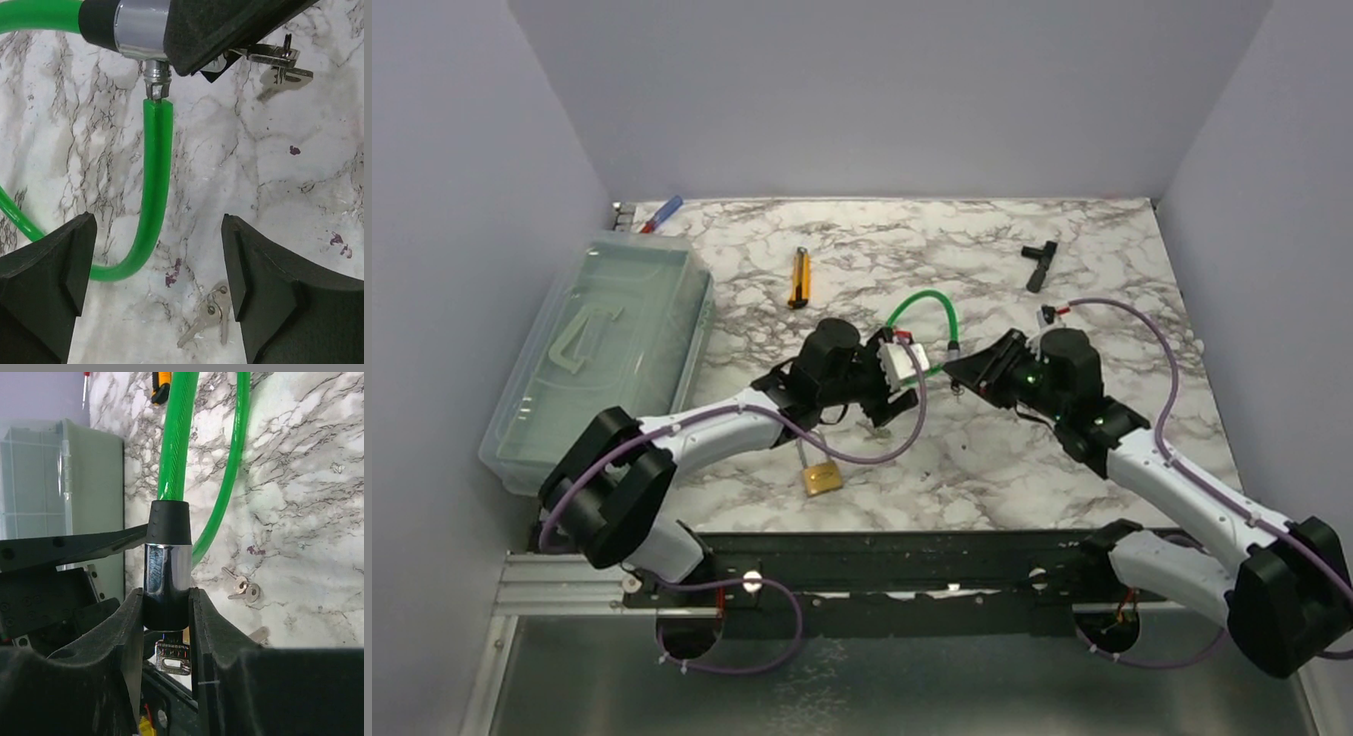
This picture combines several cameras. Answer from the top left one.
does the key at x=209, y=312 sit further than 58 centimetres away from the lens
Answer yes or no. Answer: no
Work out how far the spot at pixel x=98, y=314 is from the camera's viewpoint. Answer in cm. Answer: Approximately 24.8 centimetres.
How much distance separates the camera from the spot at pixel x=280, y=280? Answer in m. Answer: That's 0.073 metres.
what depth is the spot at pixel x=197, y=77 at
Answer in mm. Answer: Somewhere near 290 millimetres.
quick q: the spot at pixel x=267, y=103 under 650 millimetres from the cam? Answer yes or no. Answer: yes
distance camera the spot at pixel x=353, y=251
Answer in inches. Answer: It's 9.0 inches away.
